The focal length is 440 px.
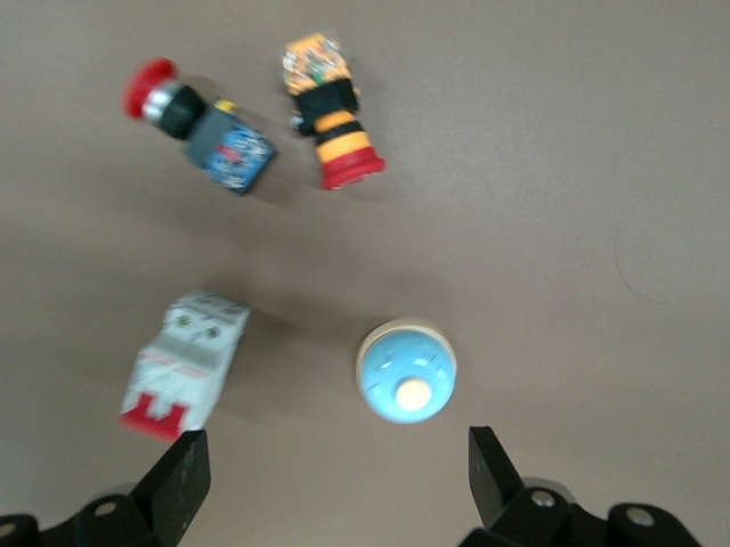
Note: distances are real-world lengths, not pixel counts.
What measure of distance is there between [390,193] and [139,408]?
18.4 cm

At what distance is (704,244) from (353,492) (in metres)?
0.290

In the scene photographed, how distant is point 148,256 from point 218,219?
0.170ft

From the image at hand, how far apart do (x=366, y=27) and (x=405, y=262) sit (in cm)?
13.9

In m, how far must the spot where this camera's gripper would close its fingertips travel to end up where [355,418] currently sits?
0.148

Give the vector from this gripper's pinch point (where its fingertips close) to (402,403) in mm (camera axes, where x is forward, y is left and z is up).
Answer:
(96, -31, -16)

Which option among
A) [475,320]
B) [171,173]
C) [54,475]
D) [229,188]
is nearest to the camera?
[229,188]

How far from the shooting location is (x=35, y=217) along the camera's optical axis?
0.272m

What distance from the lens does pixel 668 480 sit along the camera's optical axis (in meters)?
0.319

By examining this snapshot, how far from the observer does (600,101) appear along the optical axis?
26.0 cm

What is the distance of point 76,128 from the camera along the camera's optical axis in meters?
0.261

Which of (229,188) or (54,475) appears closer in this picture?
(229,188)

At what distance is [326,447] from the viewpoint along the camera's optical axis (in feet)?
1.020

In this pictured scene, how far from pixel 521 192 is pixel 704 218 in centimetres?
11.8

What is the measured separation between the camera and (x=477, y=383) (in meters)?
0.301

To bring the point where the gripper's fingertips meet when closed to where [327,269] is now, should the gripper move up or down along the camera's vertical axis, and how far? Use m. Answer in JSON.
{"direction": "up", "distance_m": 0.063}

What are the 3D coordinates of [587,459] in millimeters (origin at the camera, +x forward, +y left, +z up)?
(314, -158, -133)

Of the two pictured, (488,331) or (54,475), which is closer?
(488,331)

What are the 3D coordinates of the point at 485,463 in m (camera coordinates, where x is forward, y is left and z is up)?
(0.126, -0.034, -0.054)

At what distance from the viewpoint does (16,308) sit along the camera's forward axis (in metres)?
0.285

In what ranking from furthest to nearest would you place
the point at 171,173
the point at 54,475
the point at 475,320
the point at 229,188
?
the point at 54,475
the point at 475,320
the point at 171,173
the point at 229,188

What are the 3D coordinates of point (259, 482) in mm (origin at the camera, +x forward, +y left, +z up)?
(316, 78, -150)

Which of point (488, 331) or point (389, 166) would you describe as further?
point (488, 331)

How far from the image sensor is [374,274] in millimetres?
284

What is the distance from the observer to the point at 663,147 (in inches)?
10.47

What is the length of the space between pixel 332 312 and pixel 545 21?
21.4cm

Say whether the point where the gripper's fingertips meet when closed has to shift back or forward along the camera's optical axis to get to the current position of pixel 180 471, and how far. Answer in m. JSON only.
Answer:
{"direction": "back", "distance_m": 0.038}
